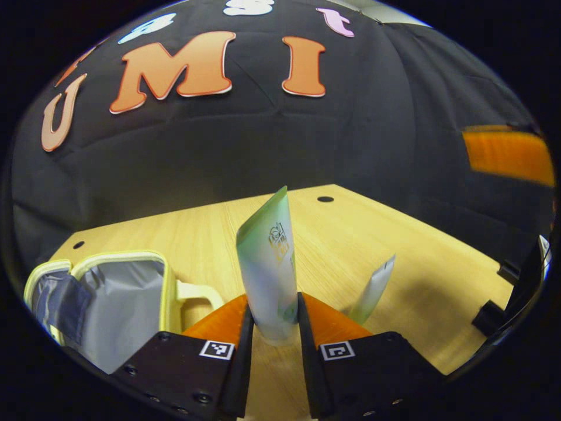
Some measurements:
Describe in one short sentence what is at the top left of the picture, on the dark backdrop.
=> It is a set of large orange cut-out letters.
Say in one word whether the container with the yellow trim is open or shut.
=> Open
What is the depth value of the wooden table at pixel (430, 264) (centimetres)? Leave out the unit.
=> 26.7
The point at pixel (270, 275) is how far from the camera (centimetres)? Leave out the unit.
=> 9.2
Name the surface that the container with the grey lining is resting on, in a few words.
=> A light wooden table
